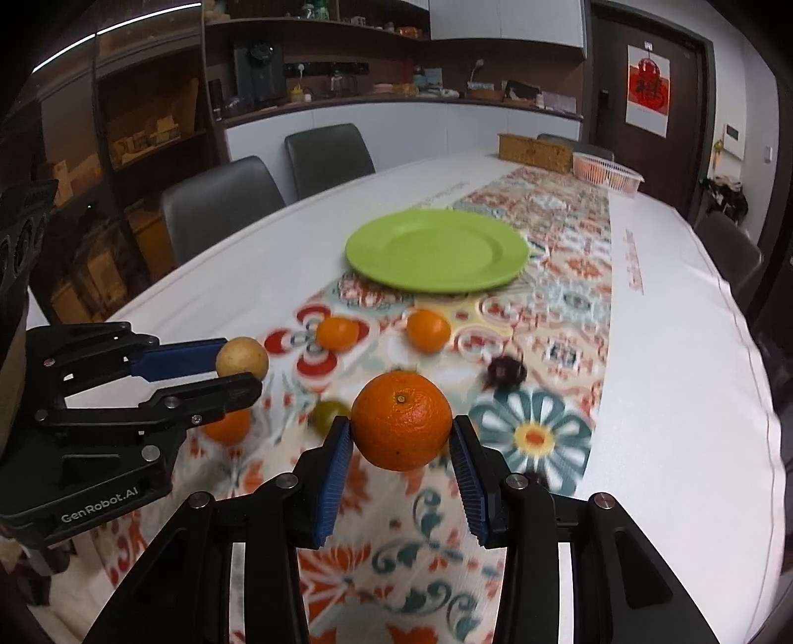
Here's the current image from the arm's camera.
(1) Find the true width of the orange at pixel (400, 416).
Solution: To grasp the orange at pixel (400, 416), the gripper must open about 1.5 in.
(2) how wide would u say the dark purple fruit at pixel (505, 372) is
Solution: A grasp on the dark purple fruit at pixel (505, 372) requires a jaw opening of about 1.1 in.
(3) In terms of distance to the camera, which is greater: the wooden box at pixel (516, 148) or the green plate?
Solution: Comparing the wooden box at pixel (516, 148) with the green plate, the object at greater depth is the wooden box.
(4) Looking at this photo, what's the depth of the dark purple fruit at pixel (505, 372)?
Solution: The photo places the dark purple fruit at pixel (505, 372) at a depth of 8.0 in.
